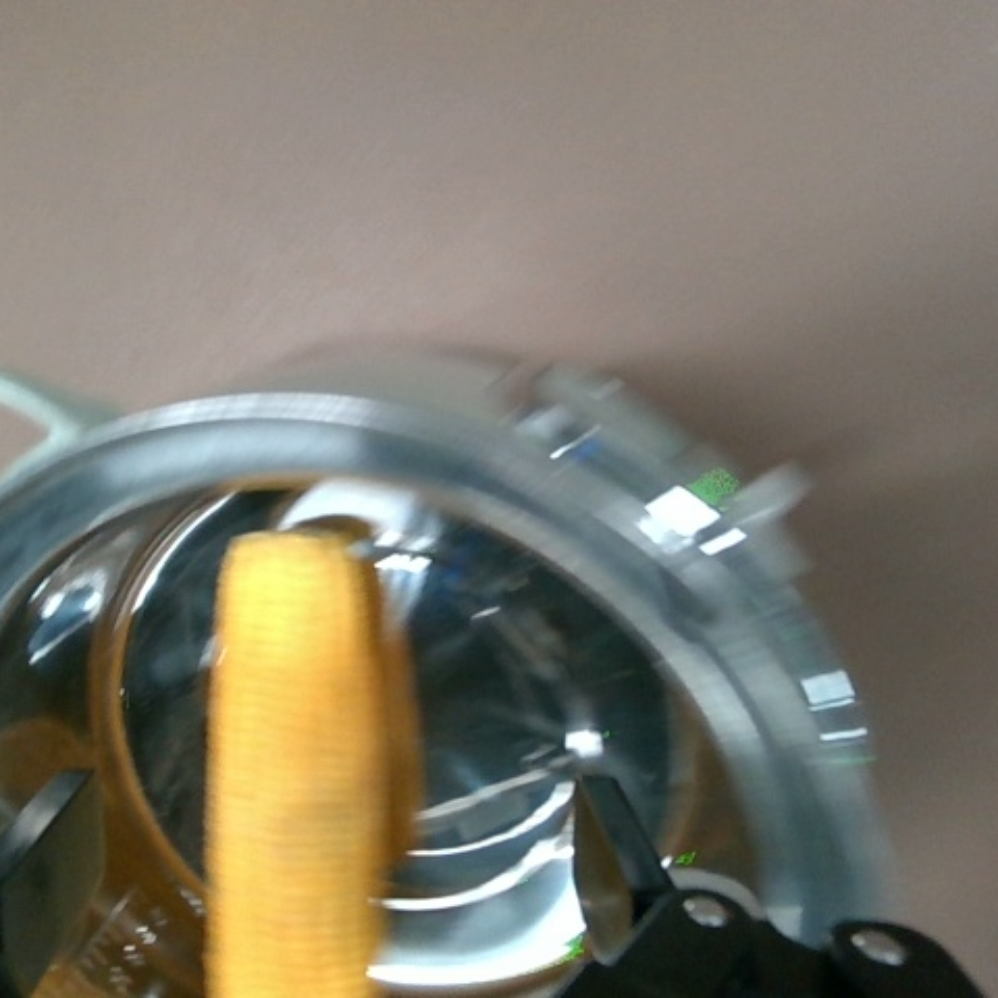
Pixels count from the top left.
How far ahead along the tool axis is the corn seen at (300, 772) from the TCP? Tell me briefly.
Estimated 0.006 m.
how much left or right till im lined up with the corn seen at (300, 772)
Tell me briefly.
For the corn seen at (300, 772): 0.010 m left.
